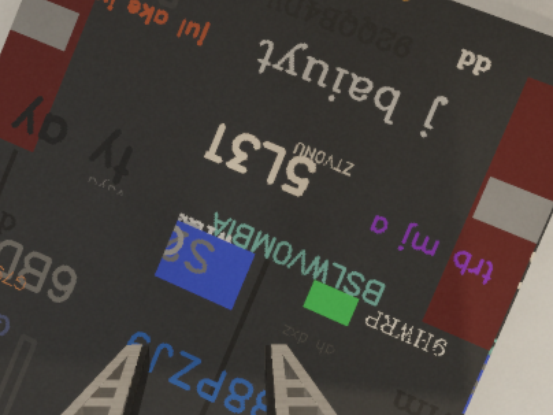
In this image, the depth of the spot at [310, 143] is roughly 15.2 cm.
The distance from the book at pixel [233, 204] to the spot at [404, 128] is 4.9 cm.
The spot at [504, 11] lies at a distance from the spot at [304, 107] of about 6.9 cm.
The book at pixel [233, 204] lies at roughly 15.3 cm from the camera.
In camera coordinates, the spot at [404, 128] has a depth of 15.0 cm.
